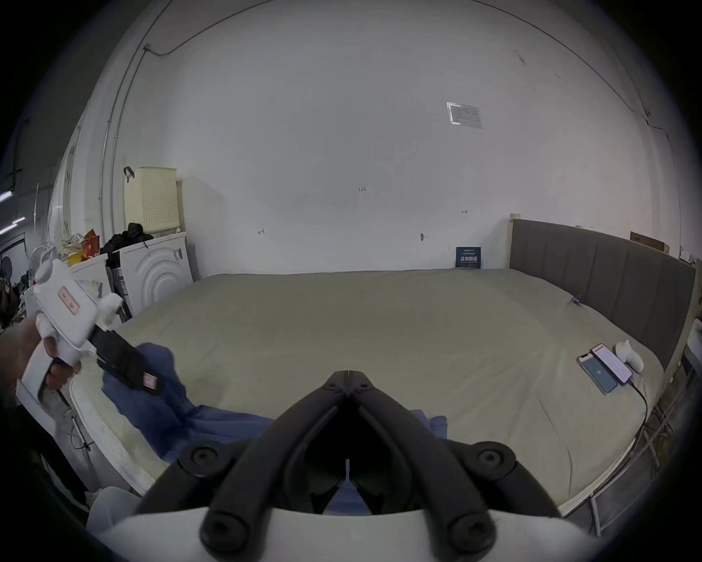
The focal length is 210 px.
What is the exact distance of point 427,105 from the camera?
2.901 ft

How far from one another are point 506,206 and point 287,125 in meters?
1.448

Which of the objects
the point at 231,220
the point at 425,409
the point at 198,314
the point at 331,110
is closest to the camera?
the point at 425,409

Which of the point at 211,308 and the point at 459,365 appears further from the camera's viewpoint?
the point at 211,308

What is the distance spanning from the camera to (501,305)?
0.606m

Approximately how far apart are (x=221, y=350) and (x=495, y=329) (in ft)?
2.468

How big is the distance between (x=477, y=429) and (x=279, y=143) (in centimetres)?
146.5

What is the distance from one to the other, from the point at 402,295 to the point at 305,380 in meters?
0.519

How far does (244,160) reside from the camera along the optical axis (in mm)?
1064

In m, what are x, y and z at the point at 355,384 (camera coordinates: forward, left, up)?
(0.092, -0.002, -0.049)

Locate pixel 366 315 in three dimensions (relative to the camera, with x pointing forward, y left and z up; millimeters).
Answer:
(640, -49, -105)

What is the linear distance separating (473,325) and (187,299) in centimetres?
120.6

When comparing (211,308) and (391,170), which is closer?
(211,308)

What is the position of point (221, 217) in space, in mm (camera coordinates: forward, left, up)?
(1193, 884, 431)

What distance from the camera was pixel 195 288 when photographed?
3.261 feet

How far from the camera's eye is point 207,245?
126.0cm

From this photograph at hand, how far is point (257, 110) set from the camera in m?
0.948

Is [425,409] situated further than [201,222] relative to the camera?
No

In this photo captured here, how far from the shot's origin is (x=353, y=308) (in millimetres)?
694

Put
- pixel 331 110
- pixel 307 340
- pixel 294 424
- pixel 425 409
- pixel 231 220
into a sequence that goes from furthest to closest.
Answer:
pixel 231 220, pixel 331 110, pixel 307 340, pixel 425 409, pixel 294 424

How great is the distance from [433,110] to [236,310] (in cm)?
145.6

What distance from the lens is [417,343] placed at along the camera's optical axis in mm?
478

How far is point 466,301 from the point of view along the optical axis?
67.4 cm
